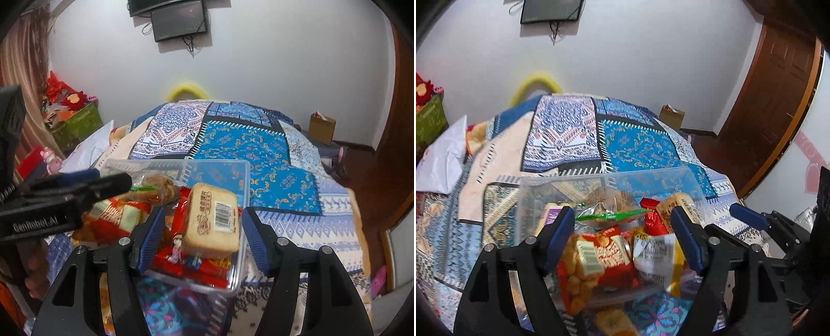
The distance between the lens and the wrapped tan cake @ x=214, y=220 is 0.153 m.
Point x=139, y=122 sits 0.618 m from the camera.
The Euclidean distance from the wrapped tan cake @ x=214, y=220 to point x=325, y=188 measures 0.241 m.
Looking at point x=150, y=188 and point x=192, y=239, what sits nearer the lens is point x=192, y=239.
In this image, the depth of point x=252, y=62 is roughly 0.930 m.
